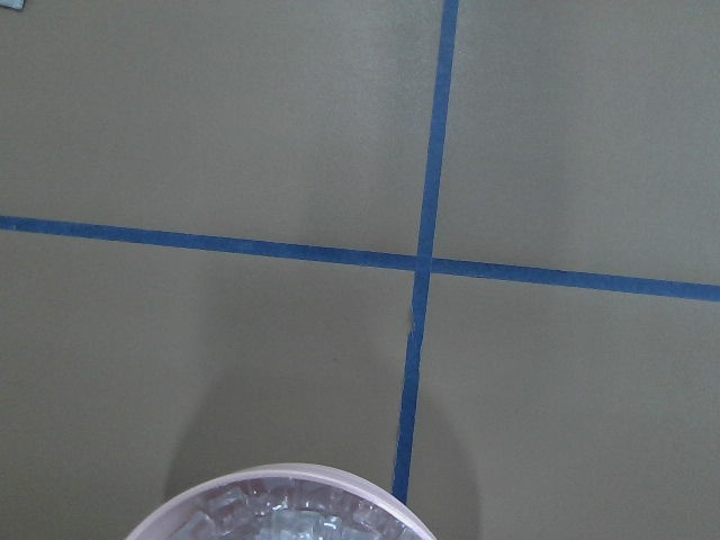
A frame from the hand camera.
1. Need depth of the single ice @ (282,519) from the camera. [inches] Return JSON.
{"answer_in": 11.2}
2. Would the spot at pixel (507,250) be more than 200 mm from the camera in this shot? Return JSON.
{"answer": true}
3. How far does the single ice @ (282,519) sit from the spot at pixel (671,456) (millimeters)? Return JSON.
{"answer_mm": 241}
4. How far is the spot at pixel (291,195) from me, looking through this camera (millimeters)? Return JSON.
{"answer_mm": 354}
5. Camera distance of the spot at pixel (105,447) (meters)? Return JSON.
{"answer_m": 0.353}
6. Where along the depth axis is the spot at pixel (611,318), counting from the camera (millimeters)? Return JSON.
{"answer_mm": 333}
